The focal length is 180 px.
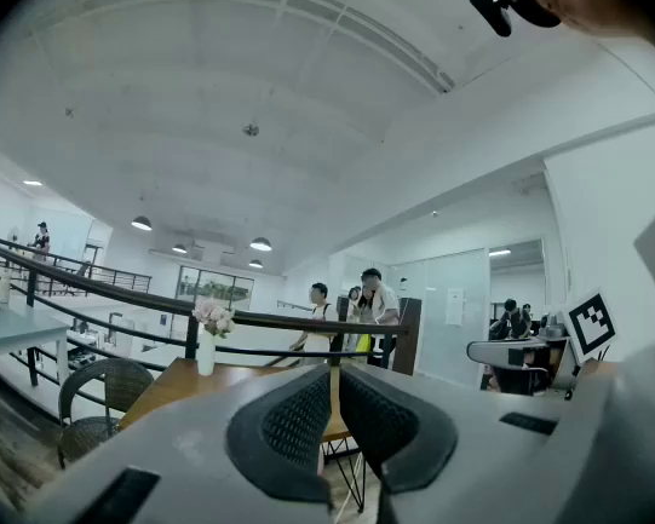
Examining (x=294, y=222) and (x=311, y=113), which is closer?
(x=311, y=113)

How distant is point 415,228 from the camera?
354.0cm

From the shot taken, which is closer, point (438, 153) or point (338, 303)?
point (438, 153)

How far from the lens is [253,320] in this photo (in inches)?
39.19

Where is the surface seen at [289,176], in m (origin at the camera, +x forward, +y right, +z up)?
(3.547, -0.759, 1.751)

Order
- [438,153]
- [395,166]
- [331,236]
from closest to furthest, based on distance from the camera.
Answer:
[438,153] < [395,166] < [331,236]

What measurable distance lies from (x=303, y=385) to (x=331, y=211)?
12.079 ft

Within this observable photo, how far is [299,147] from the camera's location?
2870 mm

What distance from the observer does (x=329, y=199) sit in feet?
12.441

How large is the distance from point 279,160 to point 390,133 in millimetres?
1992

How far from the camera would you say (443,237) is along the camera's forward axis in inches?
129.46

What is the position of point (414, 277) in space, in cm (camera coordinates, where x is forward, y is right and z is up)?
(382.3, 192.9, -33.3)

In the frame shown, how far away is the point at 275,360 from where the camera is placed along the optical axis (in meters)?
2.275

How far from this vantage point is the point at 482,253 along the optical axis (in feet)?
8.508

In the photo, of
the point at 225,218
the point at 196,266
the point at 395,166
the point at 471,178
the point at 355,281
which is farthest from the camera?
the point at 196,266

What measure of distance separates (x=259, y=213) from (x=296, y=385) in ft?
17.038

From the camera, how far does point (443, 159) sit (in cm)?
147.8

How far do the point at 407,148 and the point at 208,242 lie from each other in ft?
20.867

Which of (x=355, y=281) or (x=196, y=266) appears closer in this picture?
(x=355, y=281)

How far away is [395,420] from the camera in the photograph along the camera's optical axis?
56 millimetres

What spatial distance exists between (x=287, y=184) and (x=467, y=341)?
4.579m

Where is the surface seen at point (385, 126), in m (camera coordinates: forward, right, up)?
(2.292, 0.824, 1.981)

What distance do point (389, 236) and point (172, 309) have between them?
4056 mm
